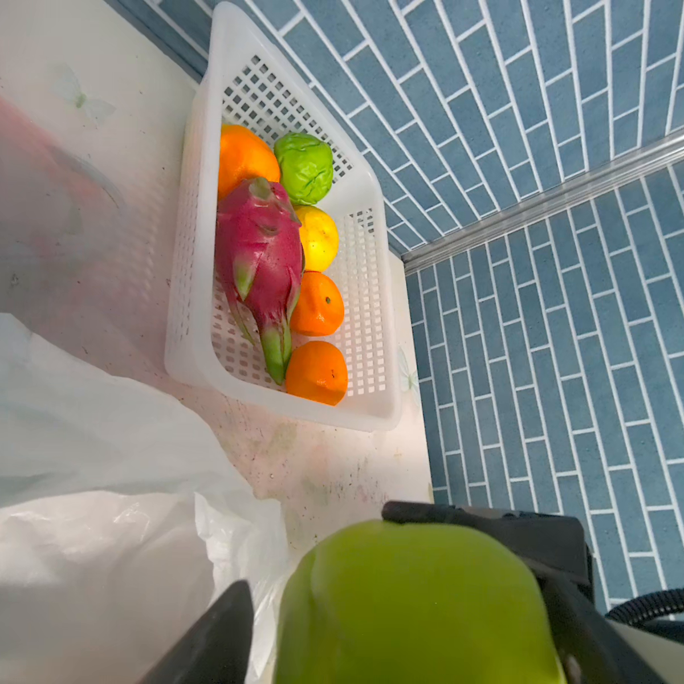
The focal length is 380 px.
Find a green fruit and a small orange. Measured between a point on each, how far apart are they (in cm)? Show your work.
Green fruit: pixel (407, 604), depth ~ 7.4 cm
Small orange: pixel (316, 378), depth ~ 41.1 cm
Gap across the image ~ 9.4 cm
Depth gap = 41.1 - 7.4 = 33.7 cm
Total distance = sqrt(gap across the image**2 + depth gap**2) = sqrt(9.4**2 + 33.7**2) = 35.0 cm
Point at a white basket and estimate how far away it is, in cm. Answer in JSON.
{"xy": [255, 93], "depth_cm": 41.0}
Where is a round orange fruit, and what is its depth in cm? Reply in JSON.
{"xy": [247, 160], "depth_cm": 36.7}
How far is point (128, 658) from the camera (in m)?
0.26
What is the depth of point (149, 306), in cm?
33.0
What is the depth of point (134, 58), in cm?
37.1
